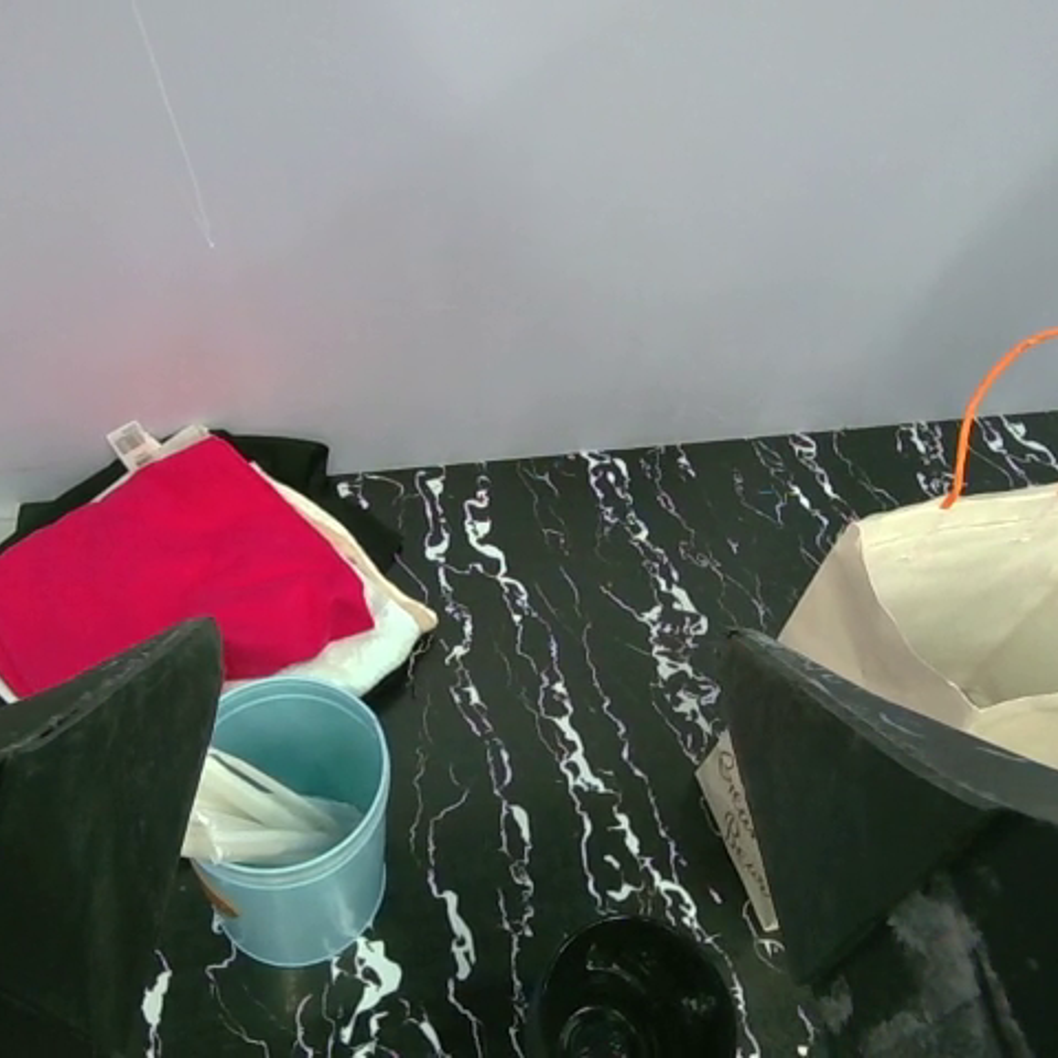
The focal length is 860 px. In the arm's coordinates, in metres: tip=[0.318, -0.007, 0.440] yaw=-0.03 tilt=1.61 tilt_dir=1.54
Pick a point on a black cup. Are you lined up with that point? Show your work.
Black cup: pixel (629, 990)
Going straight down, the gripper lands: below the picture
Error right in the picture ≈ 0.108 m
Error up in the picture ≈ 0.038 m
Picture right, in the arm's axes = (cos(yaw), sin(yaw)) = (cos(-0.03), sin(-0.03)) = (1.000, -0.030)
Picture up, in the arm's axes = (-sin(yaw), cos(yaw)) = (0.030, 1.000)
Move = error right · picture right + error up · picture up = 0.108 · (1.000, -0.030) + 0.038 · (0.030, 1.000) = (0.109, 0.035) m
Target = tip + move = (0.318, -0.007) + (0.109, 0.035) = (0.427, 0.028) m
Length of the move = √(0.109² + 0.035²) = 0.114 m
Lined up (within 0.02 m)? 0.114 ≥ 0.02, so no
